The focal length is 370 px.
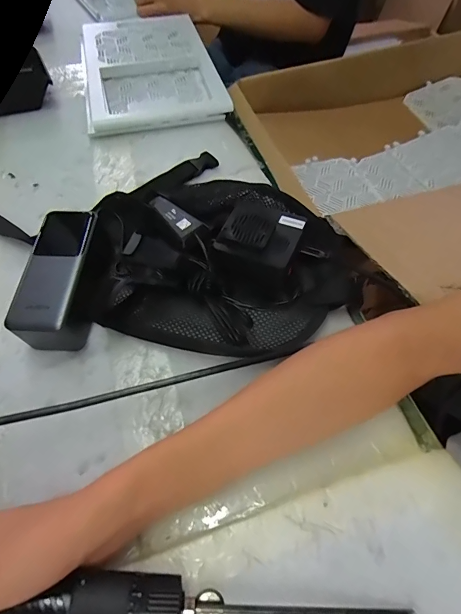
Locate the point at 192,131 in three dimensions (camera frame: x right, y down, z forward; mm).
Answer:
(-55, -257, 547)

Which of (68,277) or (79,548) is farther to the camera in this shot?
(68,277)

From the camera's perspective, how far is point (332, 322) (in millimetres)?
367

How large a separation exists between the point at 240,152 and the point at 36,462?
446 millimetres

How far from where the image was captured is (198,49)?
65.2 cm

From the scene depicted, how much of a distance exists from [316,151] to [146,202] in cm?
55.6

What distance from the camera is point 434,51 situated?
802 mm

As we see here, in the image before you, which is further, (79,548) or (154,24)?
(154,24)

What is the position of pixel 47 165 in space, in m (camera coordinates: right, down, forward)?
(-0.249, -0.193, 0.511)

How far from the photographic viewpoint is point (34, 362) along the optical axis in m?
0.346

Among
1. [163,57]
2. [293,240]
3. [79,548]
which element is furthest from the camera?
[163,57]

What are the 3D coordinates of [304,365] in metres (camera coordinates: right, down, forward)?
(0.058, 0.046, 0.293)

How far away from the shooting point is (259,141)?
0.603 m

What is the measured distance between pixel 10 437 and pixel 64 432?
4.5cm

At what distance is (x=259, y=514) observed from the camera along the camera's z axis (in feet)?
0.890

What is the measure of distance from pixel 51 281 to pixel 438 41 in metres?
0.933

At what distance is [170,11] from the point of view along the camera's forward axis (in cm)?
75.0

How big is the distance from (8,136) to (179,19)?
16.90 inches

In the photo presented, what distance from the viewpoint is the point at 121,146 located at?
0.532 metres

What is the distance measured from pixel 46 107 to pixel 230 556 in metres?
0.663

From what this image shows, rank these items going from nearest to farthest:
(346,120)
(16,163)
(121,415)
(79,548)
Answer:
1. (79,548)
2. (121,415)
3. (16,163)
4. (346,120)

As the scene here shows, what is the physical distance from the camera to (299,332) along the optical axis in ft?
1.154

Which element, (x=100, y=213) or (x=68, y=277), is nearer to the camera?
(x=68, y=277)
